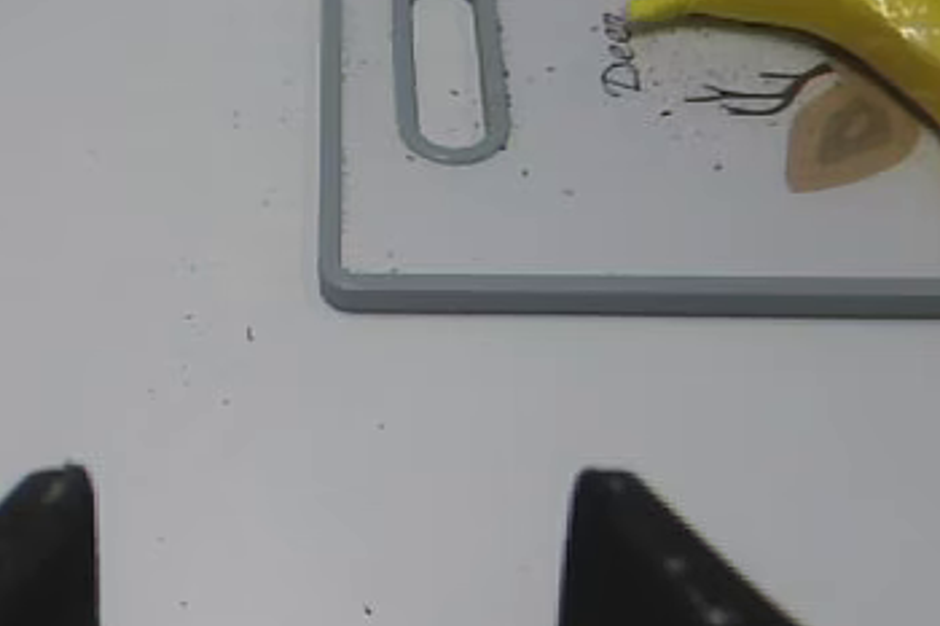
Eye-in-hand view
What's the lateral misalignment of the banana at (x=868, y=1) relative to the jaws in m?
right 0.192 m
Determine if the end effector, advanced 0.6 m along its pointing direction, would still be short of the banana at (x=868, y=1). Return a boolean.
false
